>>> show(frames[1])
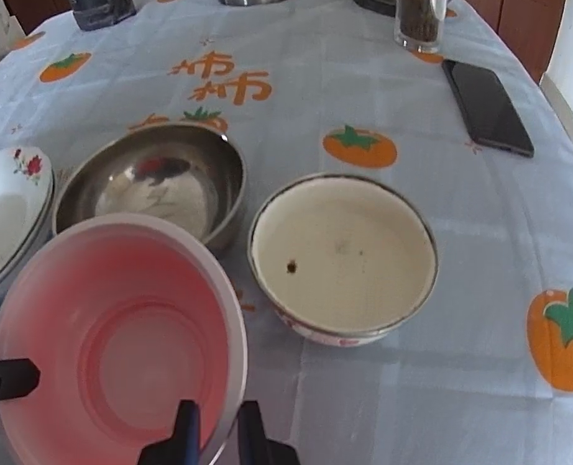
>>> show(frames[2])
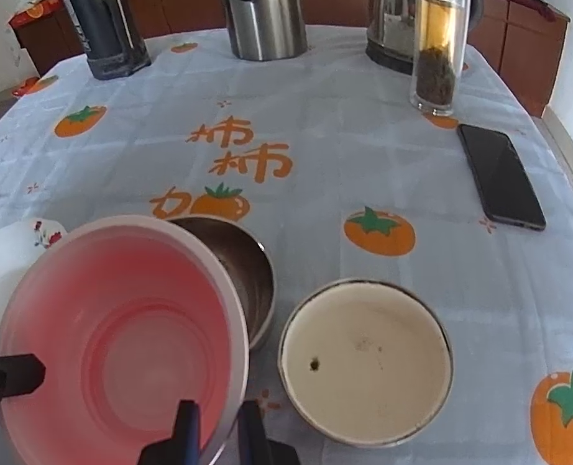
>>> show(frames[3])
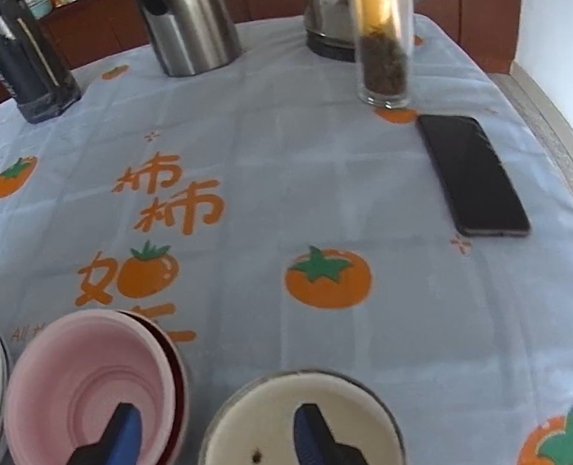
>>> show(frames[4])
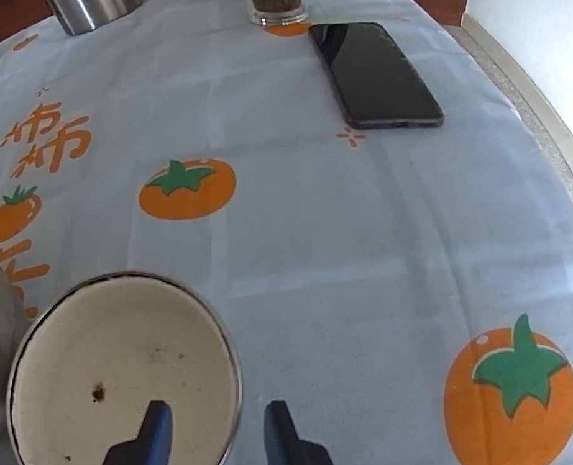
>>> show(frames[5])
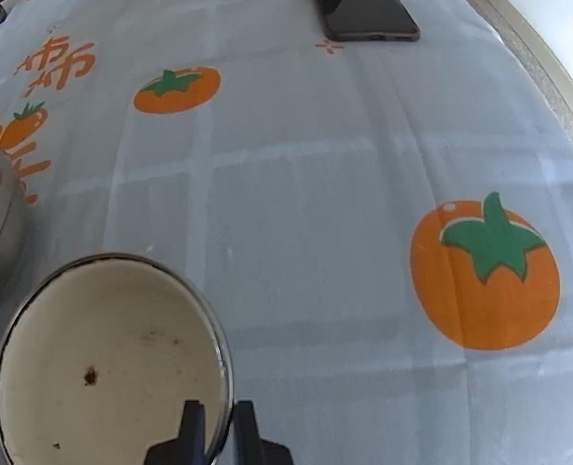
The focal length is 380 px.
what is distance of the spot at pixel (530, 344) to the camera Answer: Around 151 millimeters.
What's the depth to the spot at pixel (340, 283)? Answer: Around 173 millimeters.
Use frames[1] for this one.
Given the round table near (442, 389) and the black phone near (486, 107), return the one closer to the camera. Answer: The round table.
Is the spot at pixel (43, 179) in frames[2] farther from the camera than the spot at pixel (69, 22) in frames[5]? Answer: Yes.
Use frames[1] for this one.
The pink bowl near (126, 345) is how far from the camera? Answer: Around 170 millimeters.
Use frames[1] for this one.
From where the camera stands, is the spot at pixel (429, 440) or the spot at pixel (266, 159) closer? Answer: The spot at pixel (429, 440).
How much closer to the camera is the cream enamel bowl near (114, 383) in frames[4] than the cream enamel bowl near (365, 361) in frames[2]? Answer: 83 millimeters.
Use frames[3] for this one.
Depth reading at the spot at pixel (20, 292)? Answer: Around 310 millimeters.
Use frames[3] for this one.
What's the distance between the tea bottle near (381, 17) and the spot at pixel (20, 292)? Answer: Around 459 millimeters.
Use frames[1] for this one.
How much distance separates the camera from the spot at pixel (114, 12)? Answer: Around 565 millimeters.
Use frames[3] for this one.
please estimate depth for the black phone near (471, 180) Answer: Around 322 millimeters.
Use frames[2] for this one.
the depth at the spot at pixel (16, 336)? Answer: Around 132 millimeters.
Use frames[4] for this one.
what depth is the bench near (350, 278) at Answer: Around 195 millimeters.
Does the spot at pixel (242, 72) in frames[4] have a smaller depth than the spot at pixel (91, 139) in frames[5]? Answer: No.
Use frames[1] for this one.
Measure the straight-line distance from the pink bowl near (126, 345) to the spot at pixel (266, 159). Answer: Around 195 millimeters.
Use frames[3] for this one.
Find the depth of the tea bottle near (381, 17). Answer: Around 338 millimeters.
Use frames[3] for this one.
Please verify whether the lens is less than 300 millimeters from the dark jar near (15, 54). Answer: No.
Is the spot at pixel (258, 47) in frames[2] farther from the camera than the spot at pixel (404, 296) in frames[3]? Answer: Yes.
